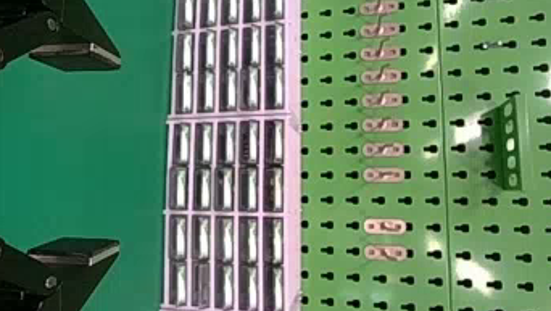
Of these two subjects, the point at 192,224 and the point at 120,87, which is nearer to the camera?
the point at 120,87

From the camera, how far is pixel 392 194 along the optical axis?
680mm

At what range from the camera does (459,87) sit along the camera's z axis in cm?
67.3

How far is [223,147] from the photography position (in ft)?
1.976

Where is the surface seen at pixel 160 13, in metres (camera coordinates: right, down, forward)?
(-0.203, -0.250, 0.606)

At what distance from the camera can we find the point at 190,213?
594mm

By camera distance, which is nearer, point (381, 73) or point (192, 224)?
point (192, 224)

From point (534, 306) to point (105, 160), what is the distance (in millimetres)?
743

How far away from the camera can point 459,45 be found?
2.235 feet

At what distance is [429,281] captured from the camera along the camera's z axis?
657 mm

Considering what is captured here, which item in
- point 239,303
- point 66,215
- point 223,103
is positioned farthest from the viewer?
point 223,103

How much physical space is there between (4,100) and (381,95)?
60.8 cm

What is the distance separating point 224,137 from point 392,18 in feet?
1.405

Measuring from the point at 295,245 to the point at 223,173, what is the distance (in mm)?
198

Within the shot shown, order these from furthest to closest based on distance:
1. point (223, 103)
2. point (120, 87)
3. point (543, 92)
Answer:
point (543, 92) → point (223, 103) → point (120, 87)

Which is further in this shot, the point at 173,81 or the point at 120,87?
the point at 173,81

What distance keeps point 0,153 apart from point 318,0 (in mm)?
649

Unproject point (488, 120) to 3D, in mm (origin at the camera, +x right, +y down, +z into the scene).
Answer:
(405, -67, 662)

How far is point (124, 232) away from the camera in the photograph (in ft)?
1.651

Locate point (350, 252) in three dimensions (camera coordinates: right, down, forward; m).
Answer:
(0.150, 0.195, 0.702)

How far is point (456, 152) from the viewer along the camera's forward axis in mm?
661

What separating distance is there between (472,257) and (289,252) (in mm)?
345

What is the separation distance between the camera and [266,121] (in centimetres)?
58.8
